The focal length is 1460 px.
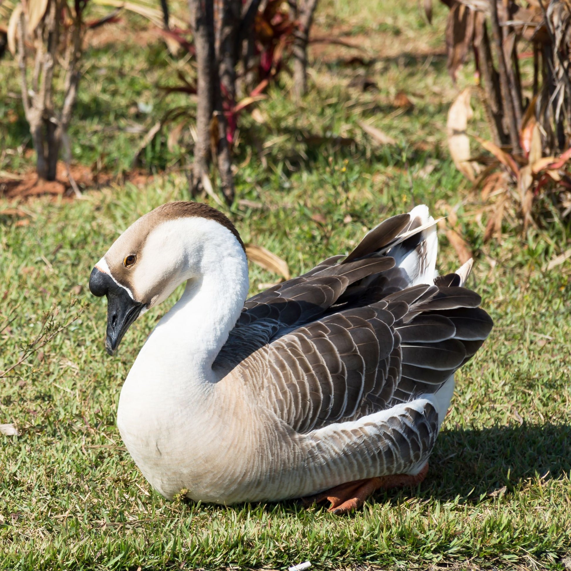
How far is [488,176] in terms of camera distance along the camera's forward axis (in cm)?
1099

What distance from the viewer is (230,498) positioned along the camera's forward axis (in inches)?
246

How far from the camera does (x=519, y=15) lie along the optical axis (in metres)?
10.3

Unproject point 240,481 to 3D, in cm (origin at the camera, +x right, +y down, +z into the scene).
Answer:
(-19, 81, 603)

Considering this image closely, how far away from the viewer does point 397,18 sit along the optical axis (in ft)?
64.6

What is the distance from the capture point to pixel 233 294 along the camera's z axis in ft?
20.3

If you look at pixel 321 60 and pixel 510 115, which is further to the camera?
pixel 321 60

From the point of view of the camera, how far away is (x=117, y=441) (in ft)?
24.1

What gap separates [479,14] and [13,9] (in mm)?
8755

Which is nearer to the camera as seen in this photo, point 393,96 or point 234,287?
point 234,287

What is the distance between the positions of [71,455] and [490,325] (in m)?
2.12

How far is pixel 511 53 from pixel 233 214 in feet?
8.08

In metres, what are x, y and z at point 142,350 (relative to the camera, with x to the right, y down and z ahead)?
(-0.61, 0.28, 6.21)

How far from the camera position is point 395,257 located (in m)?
7.74

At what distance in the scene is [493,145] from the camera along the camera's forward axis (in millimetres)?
10375

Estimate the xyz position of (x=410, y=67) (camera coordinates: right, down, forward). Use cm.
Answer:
(148, -259, 1727)

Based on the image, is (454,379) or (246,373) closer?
(246,373)

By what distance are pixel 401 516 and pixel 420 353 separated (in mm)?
791

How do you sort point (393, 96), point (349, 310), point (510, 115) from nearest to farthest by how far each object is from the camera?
point (349, 310), point (510, 115), point (393, 96)

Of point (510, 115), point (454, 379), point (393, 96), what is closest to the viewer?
point (454, 379)

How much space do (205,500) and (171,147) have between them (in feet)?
21.4

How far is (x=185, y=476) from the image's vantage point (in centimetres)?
601

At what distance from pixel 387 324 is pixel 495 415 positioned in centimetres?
151
